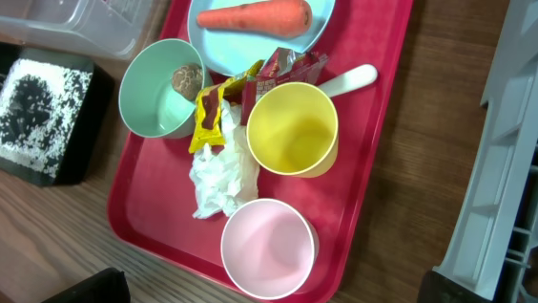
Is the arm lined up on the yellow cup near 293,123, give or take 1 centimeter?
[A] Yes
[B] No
B
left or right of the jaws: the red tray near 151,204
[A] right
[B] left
B
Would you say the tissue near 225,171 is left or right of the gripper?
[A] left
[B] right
A
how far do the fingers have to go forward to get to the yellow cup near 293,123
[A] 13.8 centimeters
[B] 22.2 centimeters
B
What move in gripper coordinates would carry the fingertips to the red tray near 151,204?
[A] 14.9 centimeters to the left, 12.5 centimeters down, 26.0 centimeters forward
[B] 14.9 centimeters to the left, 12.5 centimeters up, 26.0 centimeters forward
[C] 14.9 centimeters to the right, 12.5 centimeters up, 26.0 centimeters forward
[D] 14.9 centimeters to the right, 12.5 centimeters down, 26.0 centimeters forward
A
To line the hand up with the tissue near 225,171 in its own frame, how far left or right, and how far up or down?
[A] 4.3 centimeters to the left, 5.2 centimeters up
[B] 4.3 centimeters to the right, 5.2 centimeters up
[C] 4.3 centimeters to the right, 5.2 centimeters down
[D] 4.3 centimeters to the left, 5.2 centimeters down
D
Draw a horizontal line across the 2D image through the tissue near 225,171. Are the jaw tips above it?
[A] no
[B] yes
A
